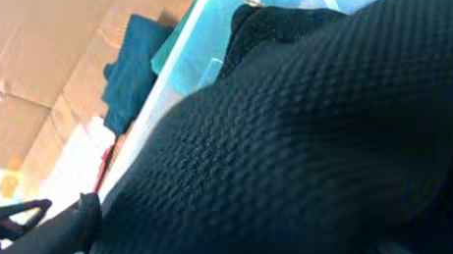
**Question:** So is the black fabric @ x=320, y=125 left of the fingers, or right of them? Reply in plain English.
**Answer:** Measured against the claw, the black fabric @ x=320, y=125 lies right.

